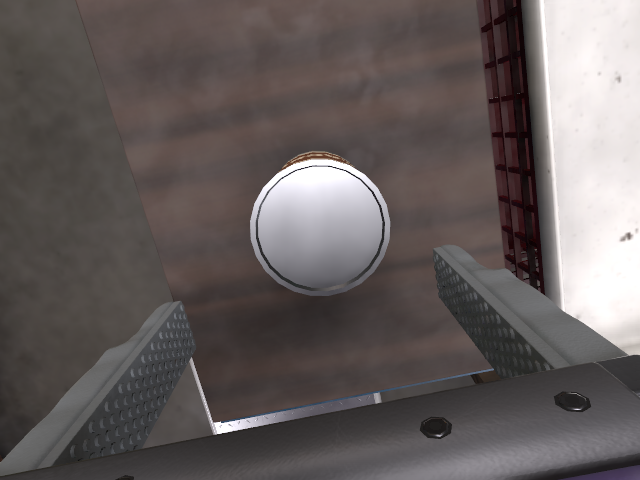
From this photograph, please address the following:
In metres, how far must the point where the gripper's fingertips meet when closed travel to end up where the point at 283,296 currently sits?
0.184

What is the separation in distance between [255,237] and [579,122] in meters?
0.284

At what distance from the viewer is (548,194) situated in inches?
13.14

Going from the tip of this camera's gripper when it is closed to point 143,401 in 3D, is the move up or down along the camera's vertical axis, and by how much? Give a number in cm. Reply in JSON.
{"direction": "down", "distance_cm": 2.6}

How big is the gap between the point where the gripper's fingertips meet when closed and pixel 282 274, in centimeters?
6.5

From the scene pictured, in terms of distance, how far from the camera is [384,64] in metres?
0.318

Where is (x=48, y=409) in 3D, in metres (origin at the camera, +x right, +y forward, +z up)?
(-0.934, 1.431, -0.583)

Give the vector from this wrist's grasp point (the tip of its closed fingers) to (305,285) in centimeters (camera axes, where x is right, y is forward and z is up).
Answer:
(-0.5, 6.4, -0.1)

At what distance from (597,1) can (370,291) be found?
0.285 metres

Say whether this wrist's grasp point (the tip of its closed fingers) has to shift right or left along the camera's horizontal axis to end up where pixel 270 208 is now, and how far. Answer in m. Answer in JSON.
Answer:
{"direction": "left", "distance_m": 0.024}

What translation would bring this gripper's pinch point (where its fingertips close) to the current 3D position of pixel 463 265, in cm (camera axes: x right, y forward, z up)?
(5.6, -3.3, 1.7)

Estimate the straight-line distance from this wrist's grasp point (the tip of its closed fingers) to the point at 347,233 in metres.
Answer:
0.067

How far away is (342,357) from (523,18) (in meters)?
0.313

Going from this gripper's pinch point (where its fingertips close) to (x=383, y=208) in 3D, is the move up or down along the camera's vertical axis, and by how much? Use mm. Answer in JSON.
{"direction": "up", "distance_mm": 44}

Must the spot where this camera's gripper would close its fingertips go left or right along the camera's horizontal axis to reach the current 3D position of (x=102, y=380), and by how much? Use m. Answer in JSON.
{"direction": "left", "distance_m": 0.061}

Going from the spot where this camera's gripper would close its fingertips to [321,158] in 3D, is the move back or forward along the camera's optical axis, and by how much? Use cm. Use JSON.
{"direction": "forward", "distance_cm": 6.2}

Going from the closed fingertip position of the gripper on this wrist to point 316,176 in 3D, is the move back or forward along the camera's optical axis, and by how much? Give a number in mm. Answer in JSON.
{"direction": "forward", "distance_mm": 48}

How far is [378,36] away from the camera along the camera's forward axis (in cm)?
31.3

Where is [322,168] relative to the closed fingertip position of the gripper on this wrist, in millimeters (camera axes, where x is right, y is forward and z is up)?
(5, 47, 66)

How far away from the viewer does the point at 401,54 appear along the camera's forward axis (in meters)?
0.316
